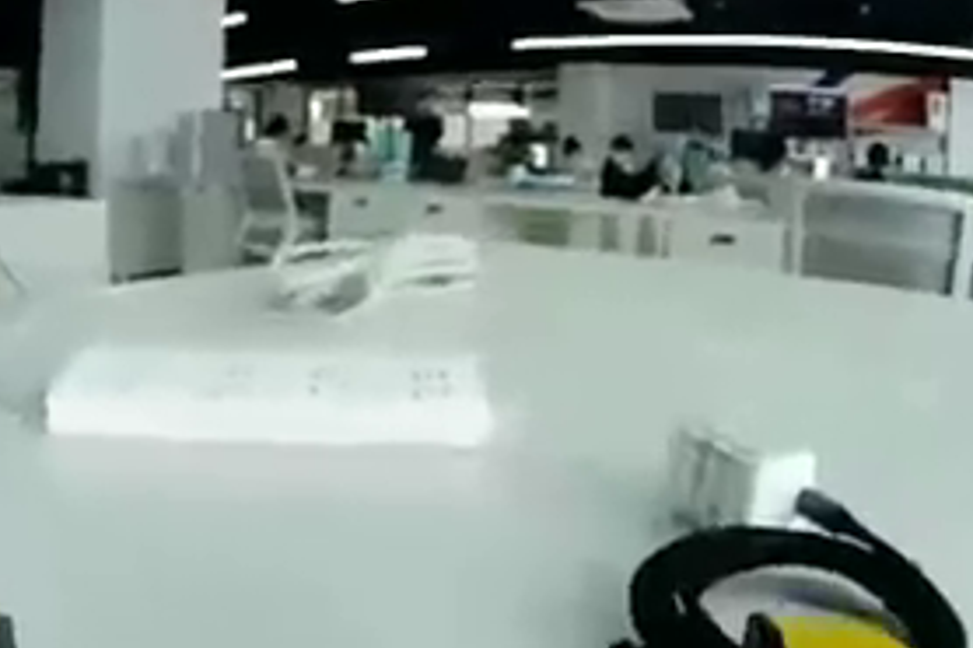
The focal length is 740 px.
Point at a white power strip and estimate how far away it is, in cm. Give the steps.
Location: (320, 397)
Endpoints: (50, 392), (488, 401)
Apparent span = sqrt((488 - 50)^2 + (401 - 392)^2) = 438 px
Actual span ≈ 20.4 cm
Distance from the camera = focal length * actual span / apparent span = 740 * 20.4 / 438 = 34.5 cm
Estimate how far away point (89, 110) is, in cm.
440.6
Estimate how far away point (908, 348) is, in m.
0.524
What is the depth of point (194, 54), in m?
4.750
